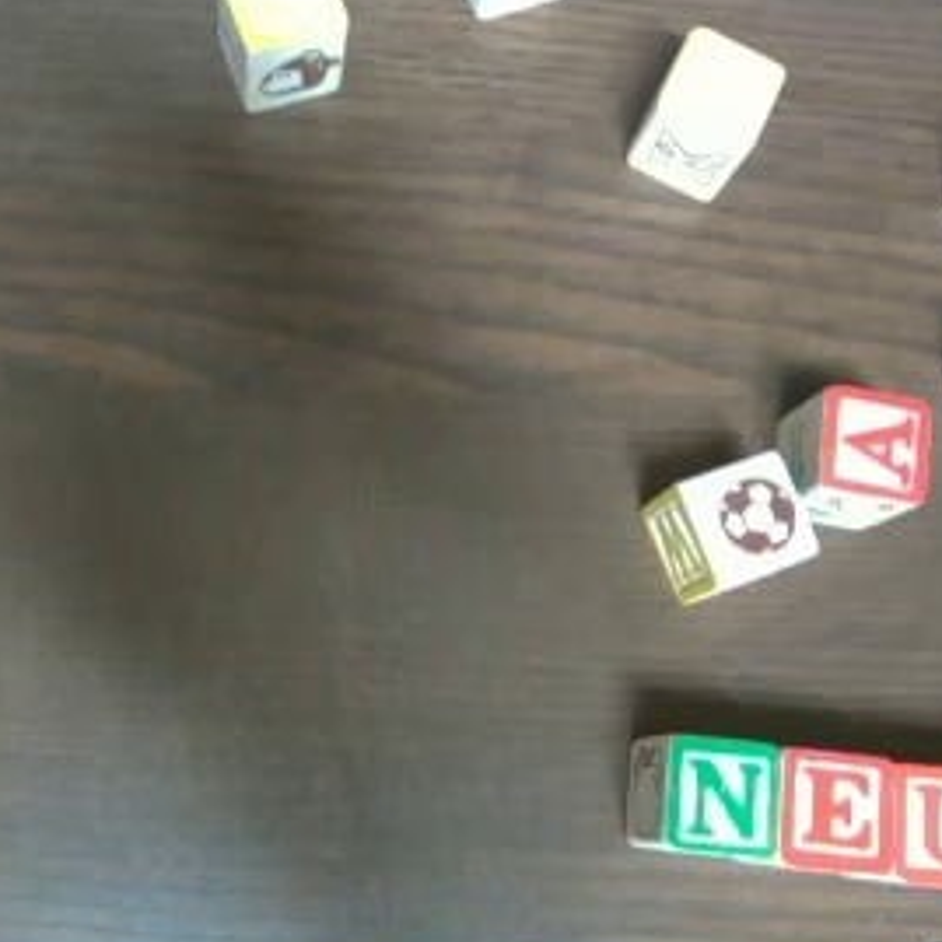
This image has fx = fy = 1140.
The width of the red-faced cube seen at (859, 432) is 0.04m.
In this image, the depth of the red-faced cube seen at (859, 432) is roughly 0.31m.
